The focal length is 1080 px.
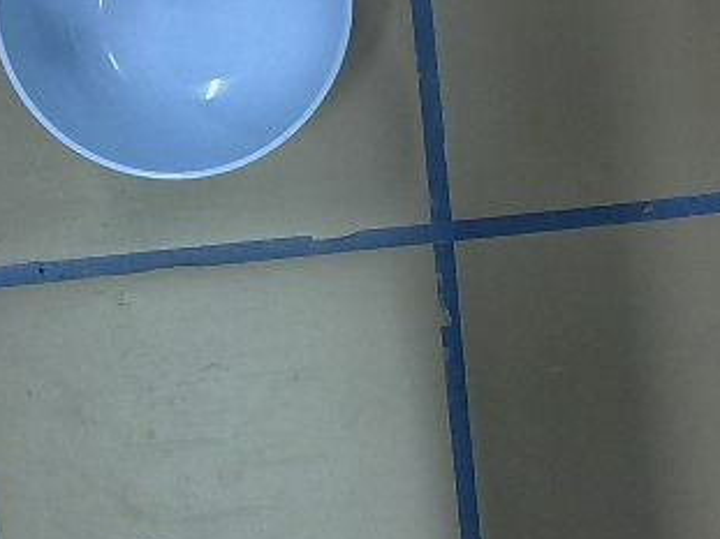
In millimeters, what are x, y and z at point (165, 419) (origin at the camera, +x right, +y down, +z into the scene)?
(-96, 74, 551)

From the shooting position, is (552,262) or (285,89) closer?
(285,89)

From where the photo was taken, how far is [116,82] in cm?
50.5

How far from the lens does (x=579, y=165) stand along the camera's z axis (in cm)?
52.5

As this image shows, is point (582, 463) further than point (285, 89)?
Yes

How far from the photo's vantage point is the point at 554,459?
55.0cm

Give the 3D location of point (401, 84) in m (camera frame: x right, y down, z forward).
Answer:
(0.020, -0.090, 0.521)

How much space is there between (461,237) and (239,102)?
126 millimetres

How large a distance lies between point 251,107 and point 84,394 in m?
0.168

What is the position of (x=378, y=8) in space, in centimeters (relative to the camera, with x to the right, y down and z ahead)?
(0.9, -12.6, 51.4)

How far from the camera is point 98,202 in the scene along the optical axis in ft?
1.754

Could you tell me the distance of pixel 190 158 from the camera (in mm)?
478

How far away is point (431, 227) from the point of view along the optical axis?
0.533 m

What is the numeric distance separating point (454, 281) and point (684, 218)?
0.384 feet

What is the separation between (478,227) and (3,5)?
0.785 ft

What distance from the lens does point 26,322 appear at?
1.786ft

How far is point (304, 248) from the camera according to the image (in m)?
0.536

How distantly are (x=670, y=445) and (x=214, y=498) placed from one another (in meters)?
0.230

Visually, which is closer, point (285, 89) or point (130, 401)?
point (285, 89)

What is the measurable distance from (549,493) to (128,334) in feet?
0.738

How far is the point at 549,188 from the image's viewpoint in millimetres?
528
